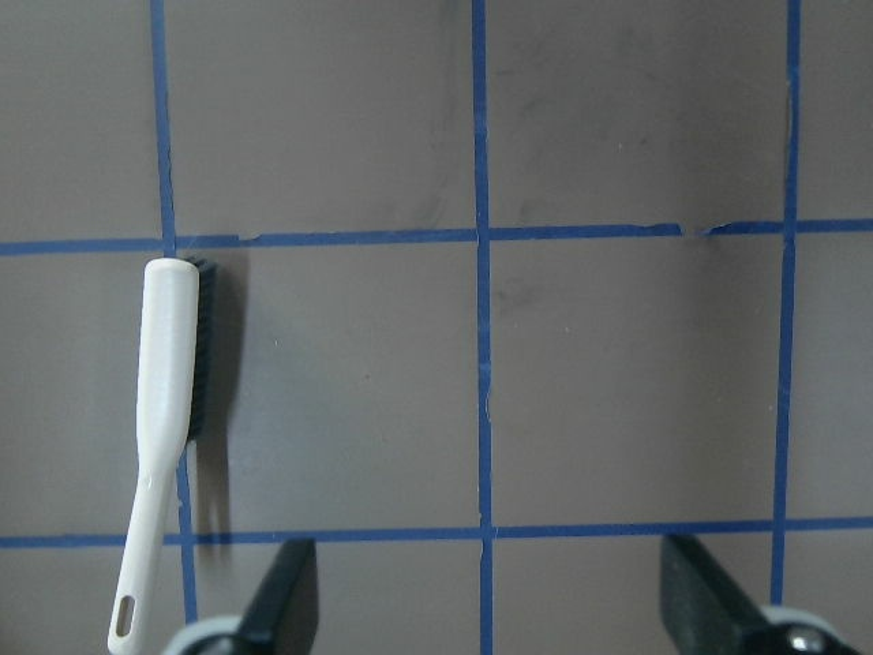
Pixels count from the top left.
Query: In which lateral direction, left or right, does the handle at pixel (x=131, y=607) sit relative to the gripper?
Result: Left.
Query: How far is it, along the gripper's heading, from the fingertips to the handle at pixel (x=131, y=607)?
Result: Approx. 27.3cm.
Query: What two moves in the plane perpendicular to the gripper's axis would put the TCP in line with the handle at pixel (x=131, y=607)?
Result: Left: 23.1cm, then down: 16.7cm.
